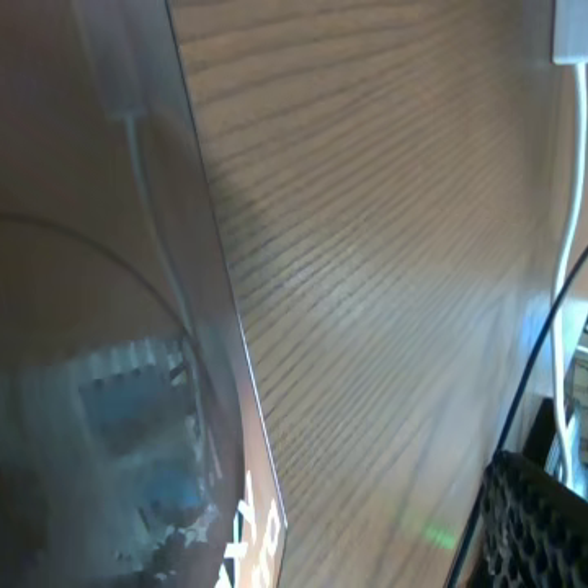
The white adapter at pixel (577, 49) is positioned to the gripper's right.
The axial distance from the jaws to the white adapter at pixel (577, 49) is 28.2 cm.
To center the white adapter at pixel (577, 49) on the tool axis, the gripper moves 15.7 cm to the right and 6.5 cm up.
